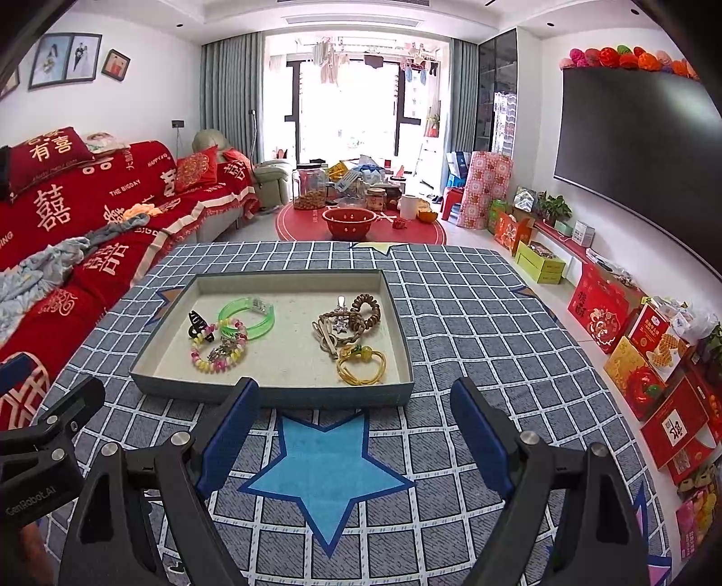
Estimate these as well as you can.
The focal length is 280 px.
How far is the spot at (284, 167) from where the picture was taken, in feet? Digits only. 7.9
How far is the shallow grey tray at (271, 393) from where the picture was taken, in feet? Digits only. 0.7
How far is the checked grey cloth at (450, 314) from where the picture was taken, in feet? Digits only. 1.2
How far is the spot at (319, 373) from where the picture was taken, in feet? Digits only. 0.9
